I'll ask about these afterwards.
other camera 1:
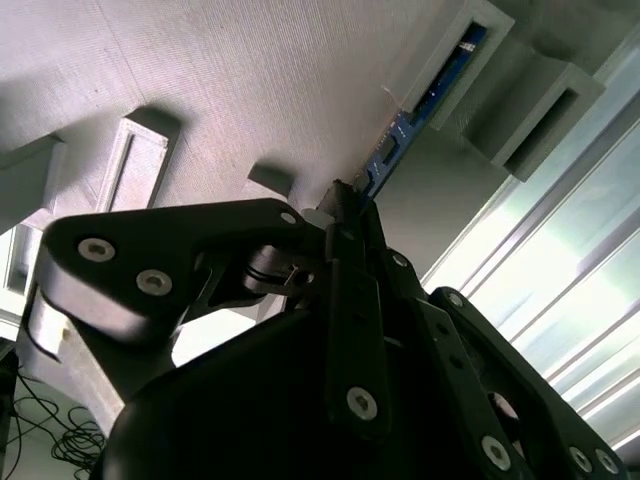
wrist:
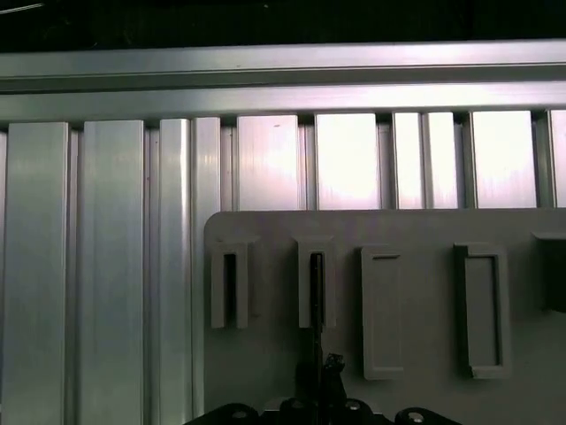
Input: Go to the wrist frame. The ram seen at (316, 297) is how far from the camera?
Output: Roughly 0.148m
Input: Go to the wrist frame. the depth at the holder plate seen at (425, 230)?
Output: Roughly 0.167m
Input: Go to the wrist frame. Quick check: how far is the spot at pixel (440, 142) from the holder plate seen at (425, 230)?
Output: Roughly 0.047m
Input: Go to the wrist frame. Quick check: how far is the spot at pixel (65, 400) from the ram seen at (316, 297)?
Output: Roughly 0.137m
